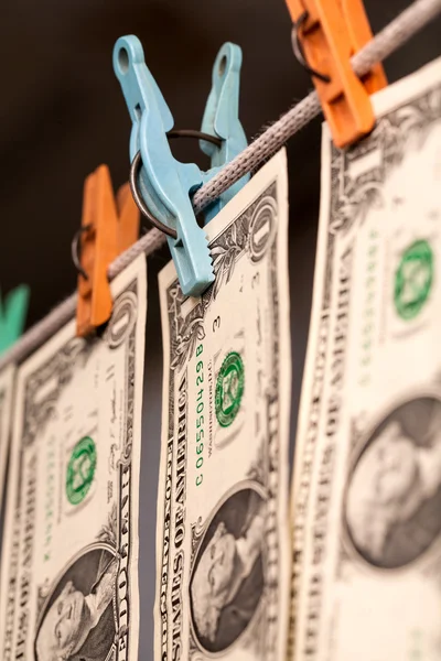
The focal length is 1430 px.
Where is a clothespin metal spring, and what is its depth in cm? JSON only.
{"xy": [138, 169], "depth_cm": 32.4}
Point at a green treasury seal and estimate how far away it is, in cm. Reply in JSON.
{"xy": [413, 279], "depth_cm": 26.3}
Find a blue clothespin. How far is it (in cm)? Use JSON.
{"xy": [175, 174], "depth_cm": 32.1}
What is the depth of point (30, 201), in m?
0.464
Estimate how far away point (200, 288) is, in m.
0.312
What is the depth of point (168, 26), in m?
0.415
